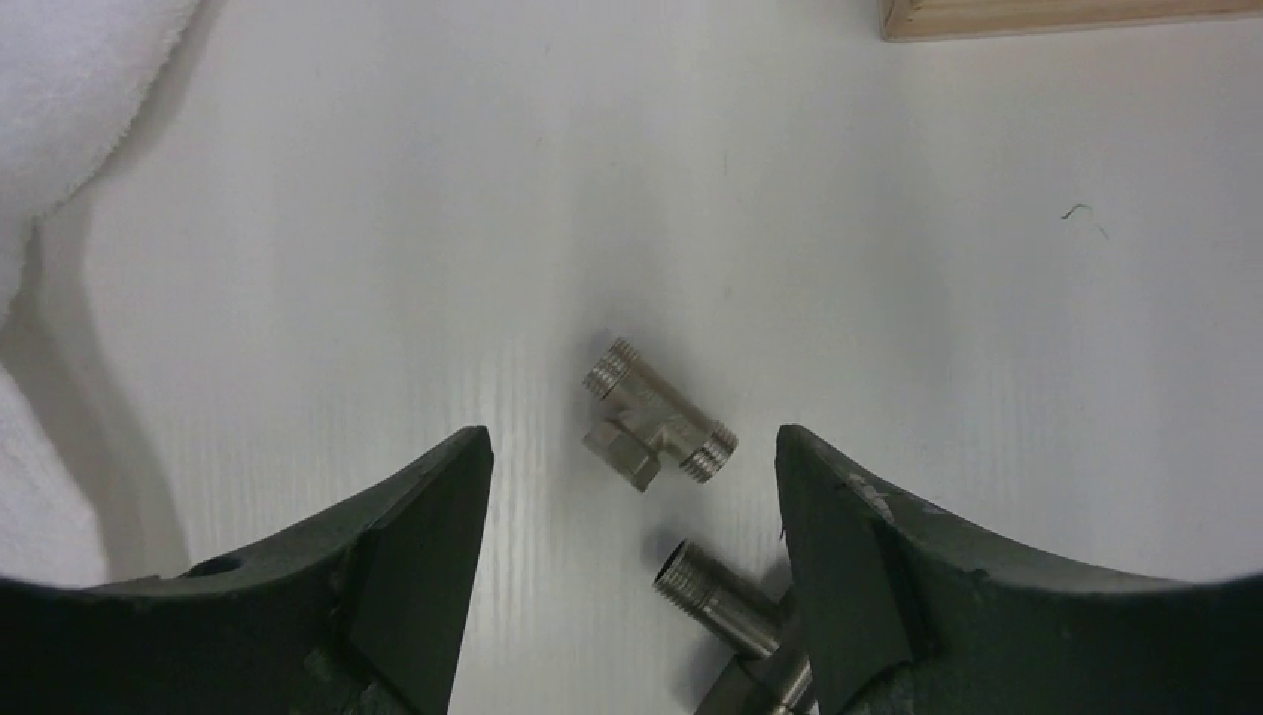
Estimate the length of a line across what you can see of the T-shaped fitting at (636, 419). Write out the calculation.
Physical size ≈ 5.1 cm
Opposite edges: (587, 376), (706, 480)
Size in the image = √((706 - 587)² + (480 - 376)²) = 158 px
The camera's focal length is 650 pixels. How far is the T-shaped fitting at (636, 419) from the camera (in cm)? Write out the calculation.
Distance = focal length × physical size / size in the image = 650 × 5.1 / 158 = 21.0 cm
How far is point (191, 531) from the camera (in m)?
0.214
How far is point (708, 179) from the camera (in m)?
0.221
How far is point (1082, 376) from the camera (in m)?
0.220
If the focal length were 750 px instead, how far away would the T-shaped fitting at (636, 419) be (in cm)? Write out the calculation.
Distance = focal length × physical size / size in the image = 750 × 5.1 / 158 = 24.2 cm
